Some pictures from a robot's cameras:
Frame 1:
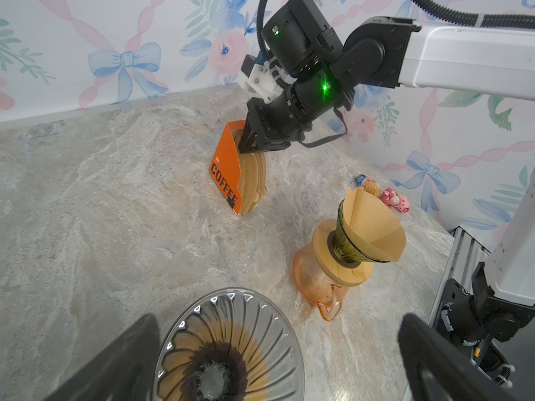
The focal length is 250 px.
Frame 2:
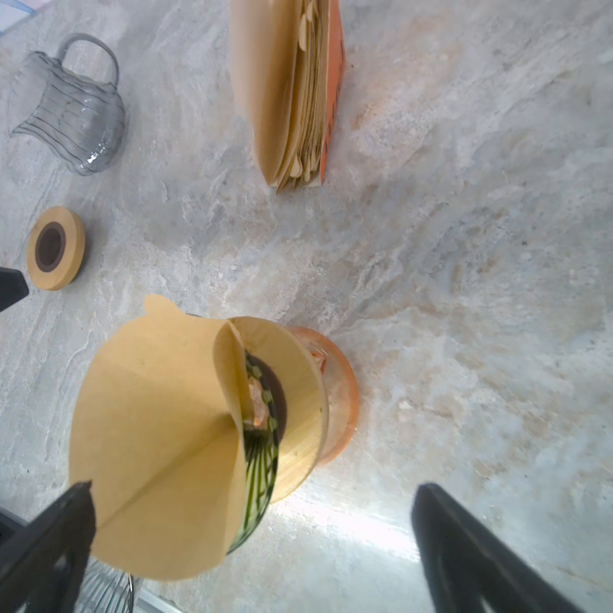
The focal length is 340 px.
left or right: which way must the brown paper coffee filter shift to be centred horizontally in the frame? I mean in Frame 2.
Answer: right
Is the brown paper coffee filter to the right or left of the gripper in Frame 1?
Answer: right
